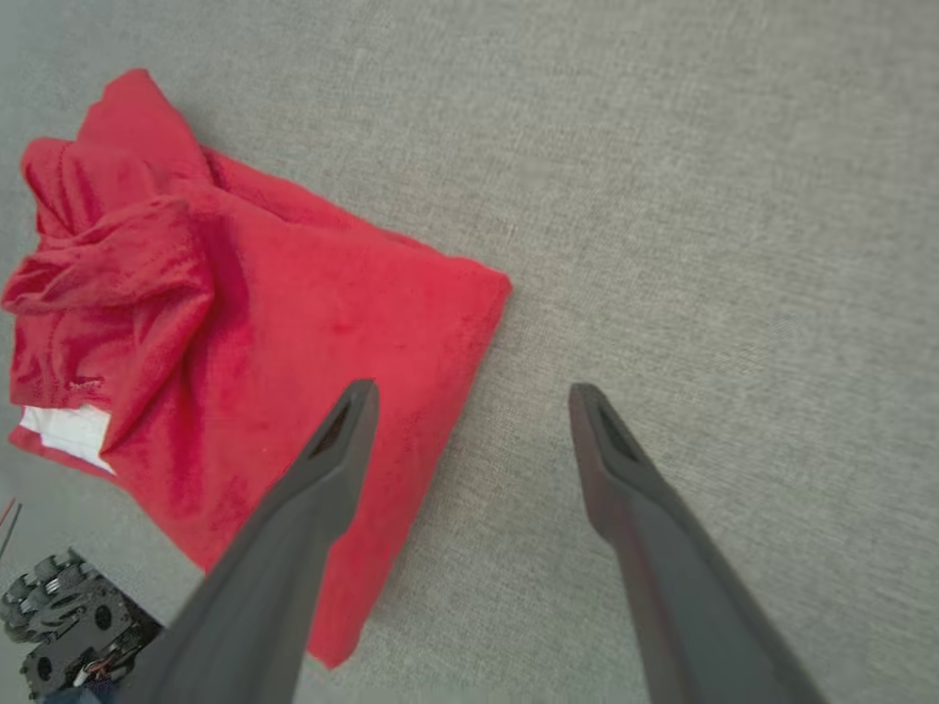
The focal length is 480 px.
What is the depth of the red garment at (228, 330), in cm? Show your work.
Physical span ≈ 13.1 cm
Opposite edges: (134, 497), (307, 192)
Apparent span = √((307 - 134)² + (497 - 192)²) = 351 px
Distance = focal length × physical span / apparent span = 480 × 13.1 / 351 = 17.9 cm
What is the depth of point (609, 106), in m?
0.178
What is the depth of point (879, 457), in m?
0.139
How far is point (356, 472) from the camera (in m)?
0.092
